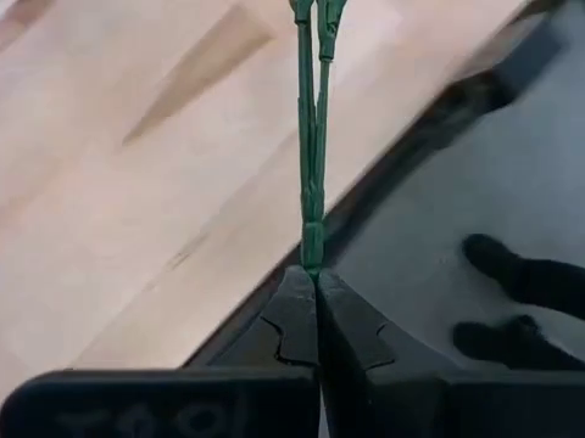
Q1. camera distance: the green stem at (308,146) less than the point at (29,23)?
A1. Yes

